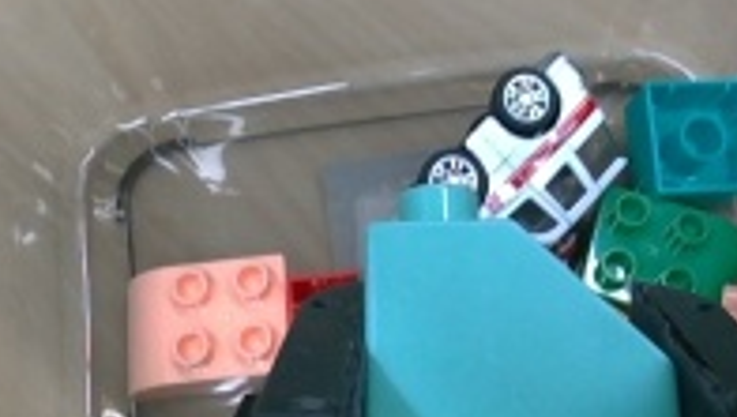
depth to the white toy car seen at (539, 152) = 20.3 cm
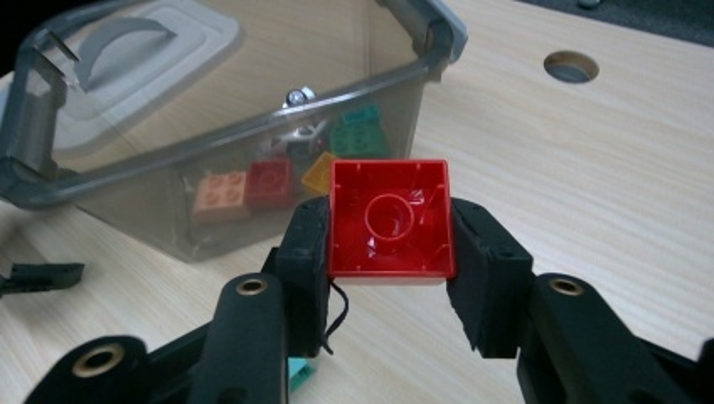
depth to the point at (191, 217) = 22.0 cm
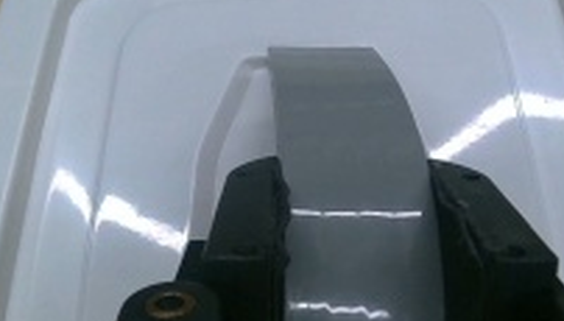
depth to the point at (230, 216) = 8.6 cm
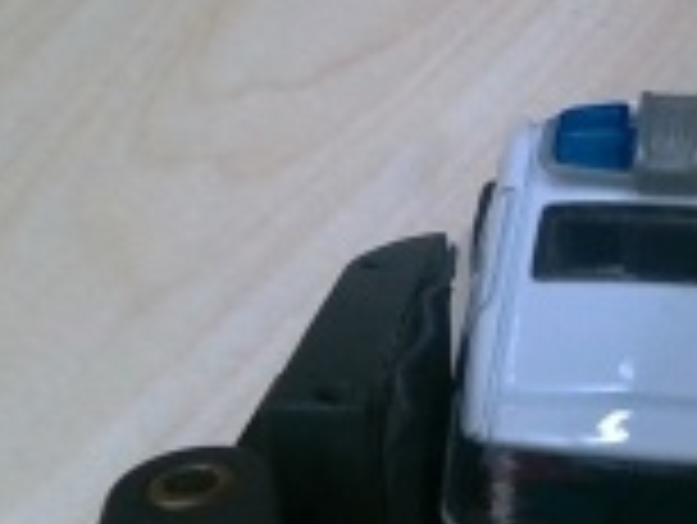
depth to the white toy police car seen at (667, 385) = 7.0 cm
